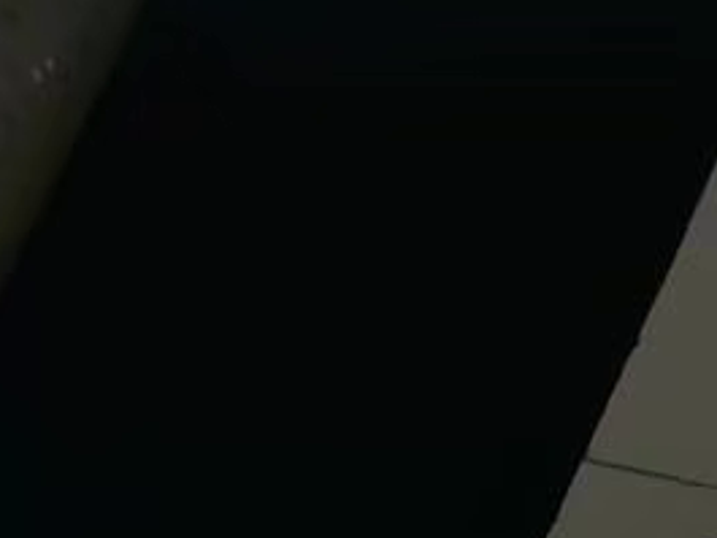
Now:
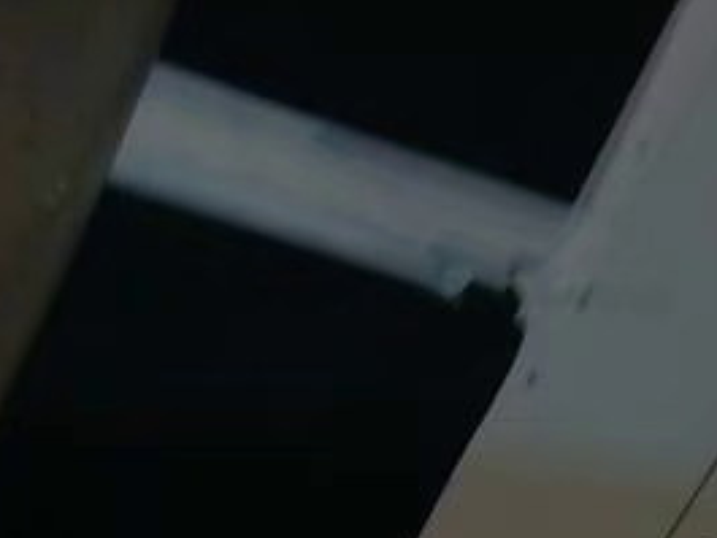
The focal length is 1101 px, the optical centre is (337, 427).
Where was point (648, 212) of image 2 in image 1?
out of view
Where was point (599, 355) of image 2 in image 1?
out of view
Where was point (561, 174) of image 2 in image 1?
out of view
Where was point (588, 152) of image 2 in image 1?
out of view
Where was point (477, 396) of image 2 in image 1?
out of view
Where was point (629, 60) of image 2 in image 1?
out of view
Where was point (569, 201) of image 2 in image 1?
out of view
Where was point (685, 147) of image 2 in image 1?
out of view
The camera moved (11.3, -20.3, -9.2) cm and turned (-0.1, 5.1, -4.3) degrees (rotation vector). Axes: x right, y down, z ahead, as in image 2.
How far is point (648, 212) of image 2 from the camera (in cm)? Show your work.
Match in image 1: out of view, so can't triangulate
Estimated depth ≈ 74.2 cm
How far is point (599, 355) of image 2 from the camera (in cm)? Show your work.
Match in image 1: out of view, so can't triangulate
Estimated depth ≈ 78.9 cm
